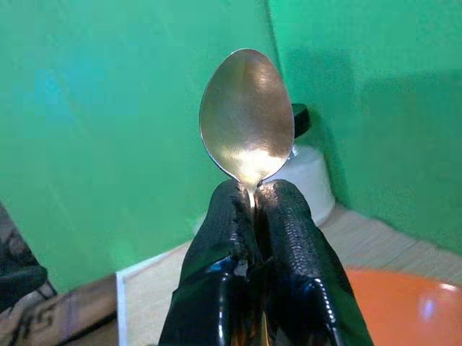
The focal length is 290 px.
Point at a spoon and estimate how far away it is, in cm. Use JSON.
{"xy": [247, 140], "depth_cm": 11.8}
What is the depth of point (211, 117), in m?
0.12
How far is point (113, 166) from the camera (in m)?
0.42
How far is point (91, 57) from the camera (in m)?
0.39
